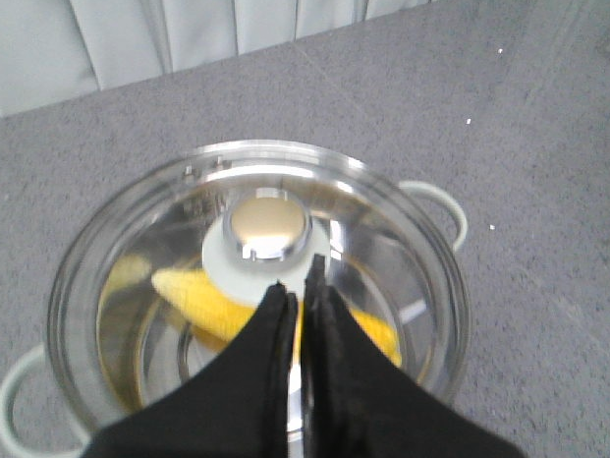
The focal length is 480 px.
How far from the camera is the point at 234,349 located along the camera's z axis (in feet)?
0.285

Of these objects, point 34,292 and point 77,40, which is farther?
point 77,40

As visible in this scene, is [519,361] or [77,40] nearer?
[519,361]

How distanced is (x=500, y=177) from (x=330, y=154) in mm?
281

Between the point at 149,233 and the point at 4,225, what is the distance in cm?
23.5

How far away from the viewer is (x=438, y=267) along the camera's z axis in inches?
12.00

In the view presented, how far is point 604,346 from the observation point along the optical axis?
0.426 m

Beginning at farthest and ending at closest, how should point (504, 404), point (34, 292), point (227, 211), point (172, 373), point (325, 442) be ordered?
point (34, 292), point (504, 404), point (172, 373), point (227, 211), point (325, 442)

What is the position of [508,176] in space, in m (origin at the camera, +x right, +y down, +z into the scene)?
(0.233, -0.060, 0.552)

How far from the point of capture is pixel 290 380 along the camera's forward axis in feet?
0.357

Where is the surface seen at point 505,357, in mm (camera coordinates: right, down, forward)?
(171, 109, 417)

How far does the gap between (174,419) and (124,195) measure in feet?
0.970

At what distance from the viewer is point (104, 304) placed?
303 mm

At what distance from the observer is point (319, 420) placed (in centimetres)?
8.5

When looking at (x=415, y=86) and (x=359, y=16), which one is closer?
(x=415, y=86)

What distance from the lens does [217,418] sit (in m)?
0.063

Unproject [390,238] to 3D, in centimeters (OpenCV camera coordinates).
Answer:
(6.0, 0.7, 34.1)

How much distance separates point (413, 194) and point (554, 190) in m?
0.269

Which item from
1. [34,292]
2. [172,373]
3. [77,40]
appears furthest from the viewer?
[77,40]

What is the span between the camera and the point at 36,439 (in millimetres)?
365

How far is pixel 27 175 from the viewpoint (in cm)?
52.7

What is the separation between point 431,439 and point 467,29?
0.810 m
